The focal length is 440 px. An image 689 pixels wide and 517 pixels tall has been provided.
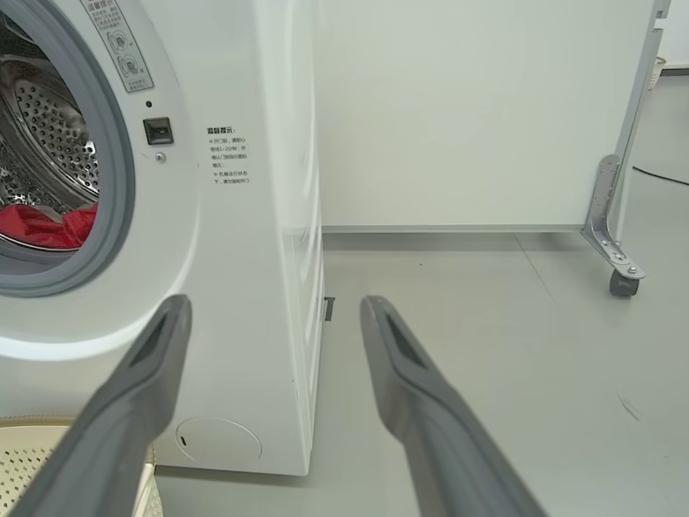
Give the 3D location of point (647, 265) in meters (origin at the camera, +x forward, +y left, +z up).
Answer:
(1.049, -0.632, -0.020)

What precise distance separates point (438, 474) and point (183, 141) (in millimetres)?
333

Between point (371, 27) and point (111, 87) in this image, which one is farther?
point (371, 27)

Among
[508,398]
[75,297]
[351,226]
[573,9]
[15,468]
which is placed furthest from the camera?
[351,226]

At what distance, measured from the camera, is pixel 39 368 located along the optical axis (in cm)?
43.8

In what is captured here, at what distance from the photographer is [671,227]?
1.209 meters

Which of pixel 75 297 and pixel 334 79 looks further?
pixel 334 79

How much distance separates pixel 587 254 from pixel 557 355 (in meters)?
0.387

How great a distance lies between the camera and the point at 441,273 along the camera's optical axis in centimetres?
103.0

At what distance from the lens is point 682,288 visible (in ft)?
3.197

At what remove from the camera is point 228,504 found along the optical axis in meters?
0.520

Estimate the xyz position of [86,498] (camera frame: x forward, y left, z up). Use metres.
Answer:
(0.054, 0.037, -0.035)

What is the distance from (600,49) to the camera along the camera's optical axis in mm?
864

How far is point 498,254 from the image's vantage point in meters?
1.100

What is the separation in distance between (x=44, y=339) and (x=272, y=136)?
1.162 feet

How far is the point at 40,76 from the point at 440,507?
2.769ft

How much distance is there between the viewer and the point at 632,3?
0.828 meters

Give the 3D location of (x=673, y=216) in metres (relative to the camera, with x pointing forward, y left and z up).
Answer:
(1.261, -0.815, 0.100)

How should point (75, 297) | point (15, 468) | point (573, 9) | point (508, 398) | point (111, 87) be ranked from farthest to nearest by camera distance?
point (573, 9), point (508, 398), point (15, 468), point (75, 297), point (111, 87)

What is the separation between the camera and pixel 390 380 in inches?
3.68

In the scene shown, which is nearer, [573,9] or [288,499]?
[288,499]

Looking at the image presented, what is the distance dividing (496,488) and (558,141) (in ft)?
3.249

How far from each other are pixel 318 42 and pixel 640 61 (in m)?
0.558
